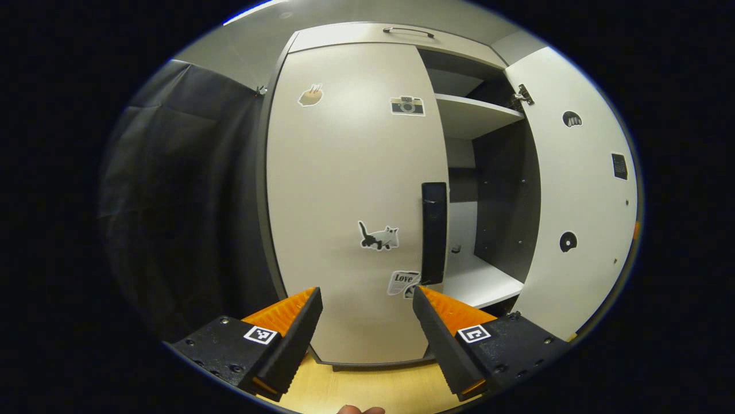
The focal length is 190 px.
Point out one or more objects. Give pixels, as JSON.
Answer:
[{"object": "pale wooden tabletop", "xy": [367, 385]}, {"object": "shoe cabinet", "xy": [402, 40]}]

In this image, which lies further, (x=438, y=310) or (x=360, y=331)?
(x=360, y=331)

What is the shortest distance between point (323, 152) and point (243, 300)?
734 mm

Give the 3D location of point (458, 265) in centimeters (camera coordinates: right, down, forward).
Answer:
(29.9, 20.6, 52.3)

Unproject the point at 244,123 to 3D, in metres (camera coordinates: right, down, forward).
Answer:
(-0.465, -0.369, 0.509)

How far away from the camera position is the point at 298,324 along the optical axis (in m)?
0.082

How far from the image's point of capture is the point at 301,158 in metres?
0.228

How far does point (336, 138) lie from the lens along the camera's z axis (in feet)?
0.740

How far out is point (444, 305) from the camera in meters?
0.103

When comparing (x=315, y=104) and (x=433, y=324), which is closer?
(x=433, y=324)

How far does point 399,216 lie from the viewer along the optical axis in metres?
0.237

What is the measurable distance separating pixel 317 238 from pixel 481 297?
0.377m

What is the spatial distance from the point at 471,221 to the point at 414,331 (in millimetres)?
474

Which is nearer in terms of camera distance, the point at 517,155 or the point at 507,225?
the point at 517,155

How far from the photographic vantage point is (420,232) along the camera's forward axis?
9.41 inches

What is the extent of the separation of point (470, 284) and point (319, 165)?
1.509 feet

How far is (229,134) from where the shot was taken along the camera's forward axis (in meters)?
0.494

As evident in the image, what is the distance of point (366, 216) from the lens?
0.779 ft
